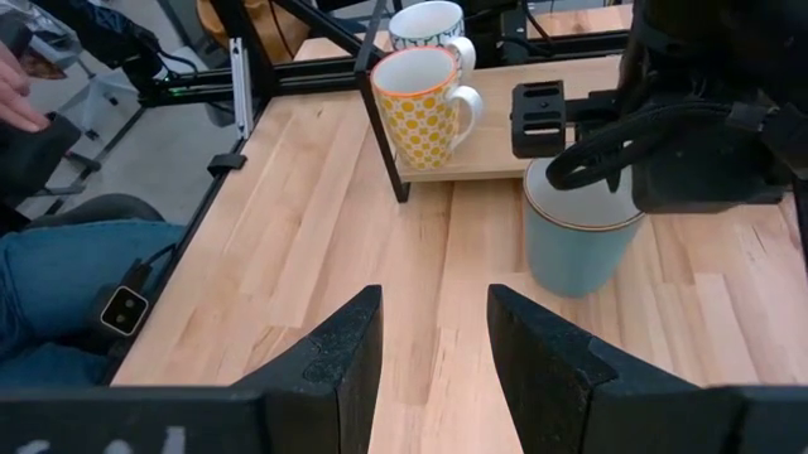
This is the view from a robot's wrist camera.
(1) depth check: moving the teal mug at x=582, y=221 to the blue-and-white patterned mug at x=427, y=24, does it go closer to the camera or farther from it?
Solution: Farther.
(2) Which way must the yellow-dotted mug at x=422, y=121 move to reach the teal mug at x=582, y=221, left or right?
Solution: Right.
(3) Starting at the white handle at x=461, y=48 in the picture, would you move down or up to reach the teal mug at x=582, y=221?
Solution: Down.
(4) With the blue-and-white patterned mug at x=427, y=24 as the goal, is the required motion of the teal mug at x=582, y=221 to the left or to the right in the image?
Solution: Left.
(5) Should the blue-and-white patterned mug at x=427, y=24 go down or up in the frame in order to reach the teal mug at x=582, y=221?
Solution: Down.
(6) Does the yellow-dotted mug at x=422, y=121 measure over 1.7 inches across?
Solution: Yes.
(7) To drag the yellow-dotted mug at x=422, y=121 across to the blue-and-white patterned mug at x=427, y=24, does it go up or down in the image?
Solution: Up.
